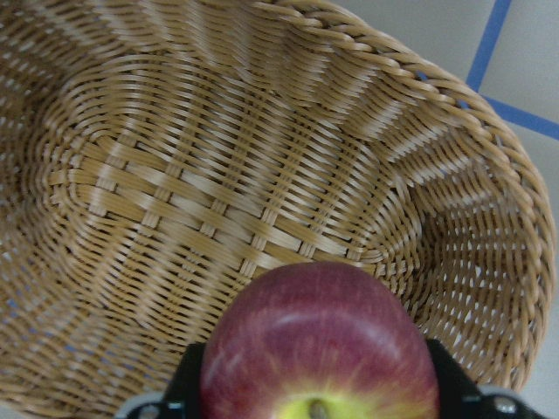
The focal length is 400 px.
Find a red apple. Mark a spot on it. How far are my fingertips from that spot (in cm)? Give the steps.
Where the fingertips would meet: pixel (312, 358), depth ≈ 16.0 cm
Red apple: pixel (315, 342), depth ≈ 11.0 cm
Ahead = object depth − fingertip depth = 11.0 − 16.0 = -5.0 cm
Right of the fingertips ≈ -0.2 cm
Down from the fingertips ≈ -2.3 cm
Straight-line distance = √(ahead² + right² + down²) = √((-5.0)² + (-0.2)² + (-2.3)²) = 5.5 cm
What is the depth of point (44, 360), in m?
0.21
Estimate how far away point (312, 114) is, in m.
0.23
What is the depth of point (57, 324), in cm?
22.8
